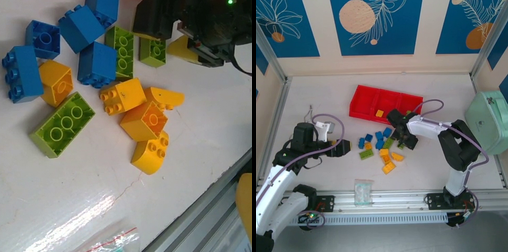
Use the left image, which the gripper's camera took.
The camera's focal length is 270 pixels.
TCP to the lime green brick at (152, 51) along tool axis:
27.8 centimeters
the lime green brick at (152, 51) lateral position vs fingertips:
6.9 centimeters right
